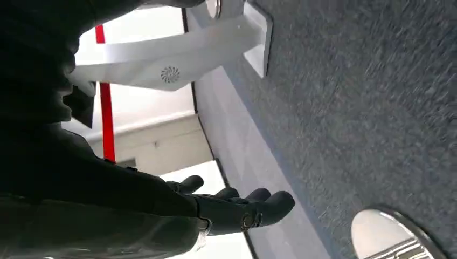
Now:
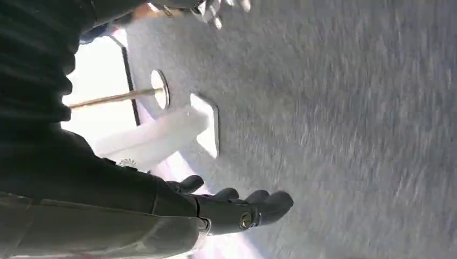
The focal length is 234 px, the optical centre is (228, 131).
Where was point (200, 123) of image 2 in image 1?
[250, 38]
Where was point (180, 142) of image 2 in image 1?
[226, 57]
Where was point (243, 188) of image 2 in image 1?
[284, 117]
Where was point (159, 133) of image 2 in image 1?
[205, 42]
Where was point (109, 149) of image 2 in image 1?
[154, 53]
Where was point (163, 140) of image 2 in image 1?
[209, 51]
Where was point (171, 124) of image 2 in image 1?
[219, 35]
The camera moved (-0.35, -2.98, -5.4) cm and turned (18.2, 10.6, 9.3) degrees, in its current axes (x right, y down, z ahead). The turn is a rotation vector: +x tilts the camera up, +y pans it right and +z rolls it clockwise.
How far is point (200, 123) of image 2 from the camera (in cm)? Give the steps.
Same point in image 1: (250, 38)
Lens distortion: small
With the camera's turn undone = (250, 38) rotated by (-18.2, -10.6, -9.3) degrees = (198, 118)
Parallax in y = 118 - 123 = -5 px, too small to triangulate
Estimated depth: about 129.8 cm
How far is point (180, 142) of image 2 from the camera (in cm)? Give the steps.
Same point in image 1: (226, 57)
Lens distortion: small
With the camera's turn undone = (226, 57) rotated by (-18.2, -10.6, -9.3) degrees = (177, 138)
Parallax in y = 138 - 142 = -4 px, too small to triangulate
Estimated depth: about 125.9 cm
